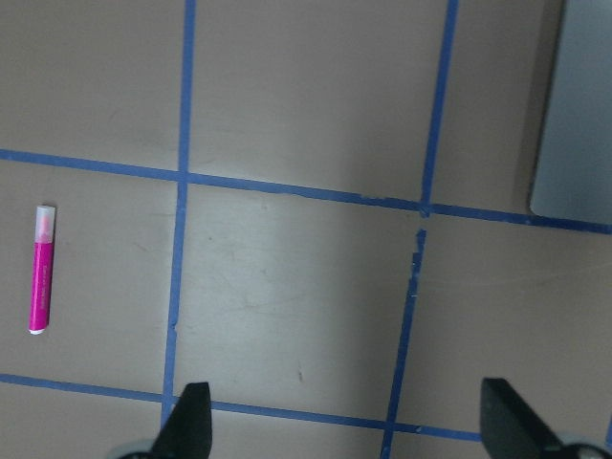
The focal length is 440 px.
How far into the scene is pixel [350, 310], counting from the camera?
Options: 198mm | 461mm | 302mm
461mm
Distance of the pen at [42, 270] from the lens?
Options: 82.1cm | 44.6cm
44.6cm
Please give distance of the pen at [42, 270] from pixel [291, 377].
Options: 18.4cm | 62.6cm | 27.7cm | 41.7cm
27.7cm
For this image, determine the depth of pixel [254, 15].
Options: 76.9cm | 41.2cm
41.2cm
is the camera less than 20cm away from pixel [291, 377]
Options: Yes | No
No
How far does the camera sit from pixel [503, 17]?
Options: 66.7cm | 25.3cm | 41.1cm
41.1cm
